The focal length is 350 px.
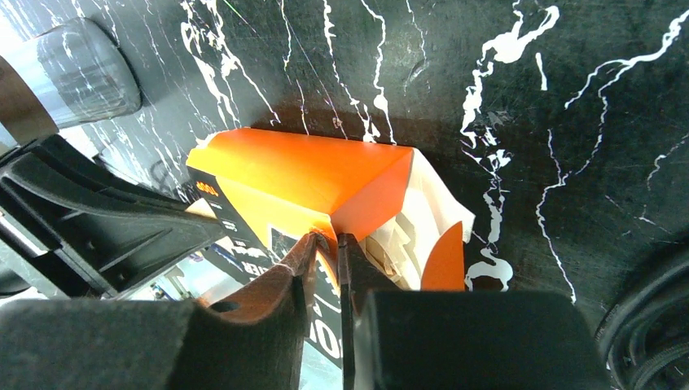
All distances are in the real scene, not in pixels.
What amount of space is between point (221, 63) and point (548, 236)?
7.82 inches

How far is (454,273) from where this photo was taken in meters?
0.111

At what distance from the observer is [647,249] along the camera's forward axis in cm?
11.2

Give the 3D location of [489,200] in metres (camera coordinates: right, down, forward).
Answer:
(0.059, 0.002, 0.142)

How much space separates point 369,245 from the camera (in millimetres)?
153

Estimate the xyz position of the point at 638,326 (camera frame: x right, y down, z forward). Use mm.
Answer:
(101, 45, 119)

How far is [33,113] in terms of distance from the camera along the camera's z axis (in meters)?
0.279

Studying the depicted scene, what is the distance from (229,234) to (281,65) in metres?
0.115

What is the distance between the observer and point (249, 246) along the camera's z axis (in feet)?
0.732

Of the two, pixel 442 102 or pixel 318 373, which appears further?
pixel 318 373

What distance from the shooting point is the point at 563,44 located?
0.097 meters

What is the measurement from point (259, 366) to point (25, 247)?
212mm

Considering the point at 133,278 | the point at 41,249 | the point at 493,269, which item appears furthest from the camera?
the point at 133,278

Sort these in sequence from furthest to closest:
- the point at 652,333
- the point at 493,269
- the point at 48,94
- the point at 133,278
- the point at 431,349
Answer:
1. the point at 48,94
2. the point at 133,278
3. the point at 493,269
4. the point at 652,333
5. the point at 431,349

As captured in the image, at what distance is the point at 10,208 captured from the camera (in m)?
0.185

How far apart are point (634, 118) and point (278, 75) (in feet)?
0.497

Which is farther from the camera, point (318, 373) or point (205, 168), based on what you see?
point (318, 373)

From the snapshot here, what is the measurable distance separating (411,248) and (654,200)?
82 millimetres

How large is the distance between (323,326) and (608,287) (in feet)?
0.455

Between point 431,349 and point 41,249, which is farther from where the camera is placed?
point 41,249

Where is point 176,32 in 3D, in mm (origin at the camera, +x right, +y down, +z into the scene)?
(-110, -106, 231)

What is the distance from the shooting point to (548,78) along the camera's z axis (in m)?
0.104

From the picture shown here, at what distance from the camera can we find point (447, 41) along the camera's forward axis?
0.385ft
